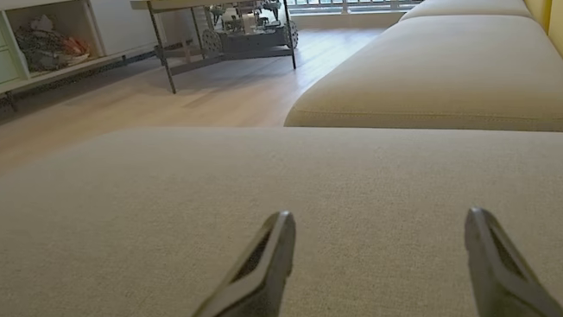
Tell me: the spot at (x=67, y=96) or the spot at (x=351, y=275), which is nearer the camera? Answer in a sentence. Between the spot at (x=67, y=96) and the spot at (x=351, y=275), the lens is nearest to the spot at (x=351, y=275).
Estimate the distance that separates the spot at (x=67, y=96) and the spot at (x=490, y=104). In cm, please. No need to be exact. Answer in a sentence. distance from the spot at (x=67, y=96) to the spot at (x=490, y=104) is roughly 244 cm
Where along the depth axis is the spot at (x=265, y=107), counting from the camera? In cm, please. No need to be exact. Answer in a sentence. From the viewpoint of this photo, the spot at (x=265, y=107) is 194 cm away.
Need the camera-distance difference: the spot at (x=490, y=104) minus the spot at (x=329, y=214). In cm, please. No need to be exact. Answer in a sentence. Relative to the spot at (x=329, y=214), the spot at (x=490, y=104) is further back by 32 cm.
